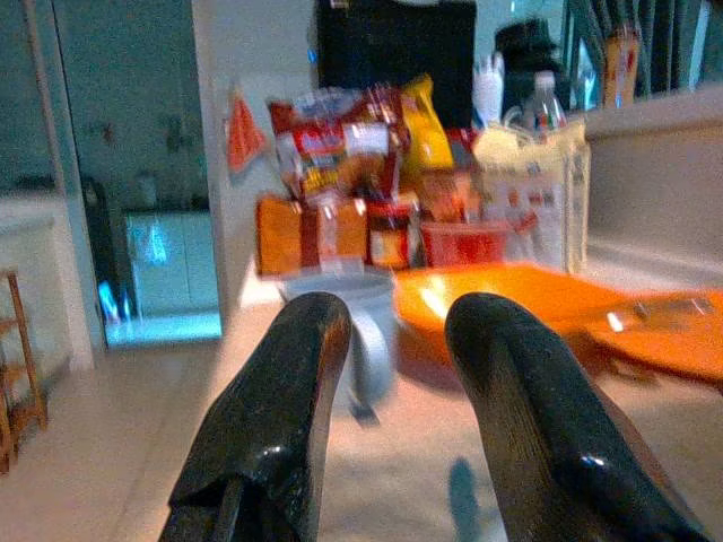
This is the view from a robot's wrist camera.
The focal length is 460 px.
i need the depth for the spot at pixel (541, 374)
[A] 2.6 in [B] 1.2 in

A

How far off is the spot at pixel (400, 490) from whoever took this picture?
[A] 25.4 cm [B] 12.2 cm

A

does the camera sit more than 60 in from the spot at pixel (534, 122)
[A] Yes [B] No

B

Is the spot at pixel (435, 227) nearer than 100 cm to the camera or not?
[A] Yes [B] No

A

